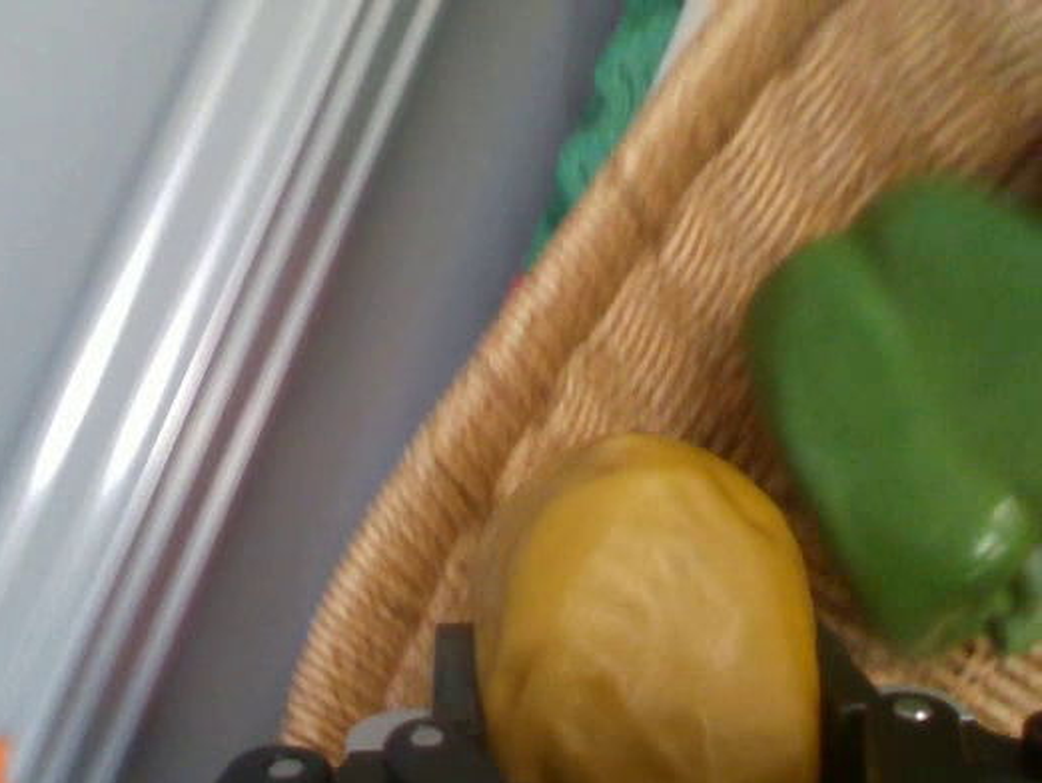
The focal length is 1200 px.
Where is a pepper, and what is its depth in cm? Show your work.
Pixel: (901, 450)
Opposite edges: (894, 188), (894, 648)
Span in pixels = 648 - 188 = 460 px
Physical span ≈ 9.0 cm
Distance from the camera = focal length × physical span / span in pixels = 1200 × 9.0 / 460 = 23.5 cm
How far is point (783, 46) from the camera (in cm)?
26.6
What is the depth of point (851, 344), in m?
0.229
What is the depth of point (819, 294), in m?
0.236
